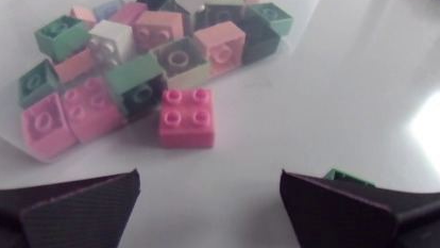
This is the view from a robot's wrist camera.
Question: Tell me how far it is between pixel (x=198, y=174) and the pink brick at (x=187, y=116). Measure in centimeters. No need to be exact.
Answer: 3 cm.

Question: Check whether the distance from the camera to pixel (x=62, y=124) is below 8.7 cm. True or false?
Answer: False.

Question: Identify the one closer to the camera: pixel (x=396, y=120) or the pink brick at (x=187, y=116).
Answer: The pink brick at (x=187, y=116).

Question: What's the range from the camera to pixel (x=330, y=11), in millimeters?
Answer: 256 mm.

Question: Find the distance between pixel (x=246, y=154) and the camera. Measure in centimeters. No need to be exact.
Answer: 15 cm.

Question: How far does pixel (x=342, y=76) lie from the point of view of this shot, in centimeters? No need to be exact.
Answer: 19 cm.

